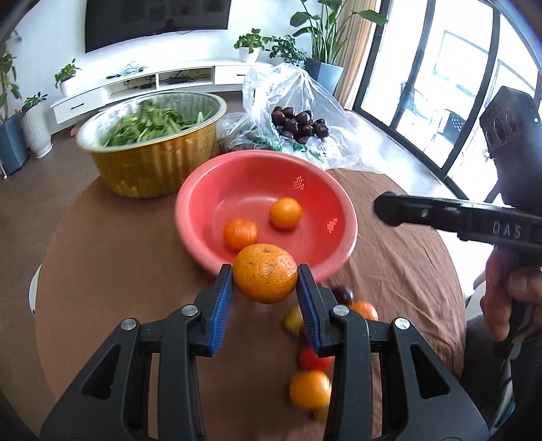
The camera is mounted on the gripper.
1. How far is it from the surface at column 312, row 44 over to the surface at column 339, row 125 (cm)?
198.6 centimetres
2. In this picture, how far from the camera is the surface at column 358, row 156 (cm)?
31.5 centimetres
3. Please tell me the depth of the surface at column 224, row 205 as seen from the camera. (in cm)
27.3 centimetres
